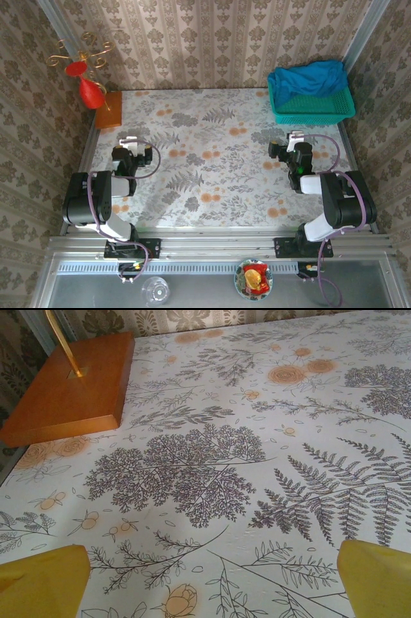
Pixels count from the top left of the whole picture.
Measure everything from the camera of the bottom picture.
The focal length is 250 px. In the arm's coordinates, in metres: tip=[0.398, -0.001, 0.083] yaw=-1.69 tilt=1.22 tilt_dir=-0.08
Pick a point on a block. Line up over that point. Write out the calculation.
Block: at (67, 390)
Going straight down, the gripper lands at: (226, 603)
Error right in the picture ≈ -0.171 m
Error up in the picture ≈ 0.222 m
Picture right, in the arm's axes = (cos(yaw), sin(yaw)) = (cos(-1.69), sin(-1.69)) = (-0.119, -0.993)
Picture up, in the arm's axes = (-sin(yaw), cos(yaw)) = (0.993, -0.119)
Move = error right × picture right + error up × picture up = -0.171 × (-0.119, -0.993) + 0.222 × (0.993, -0.119) = (0.241, 0.143) m
Target = tip + move = (0.398, -0.001) + (0.241, 0.143) = (0.639, 0.142) m
Length of the move = √(0.241² + 0.143²) = 0.280 m
Already lined up (within 0.02 m)? 0.280 ≥ 0.02, so no
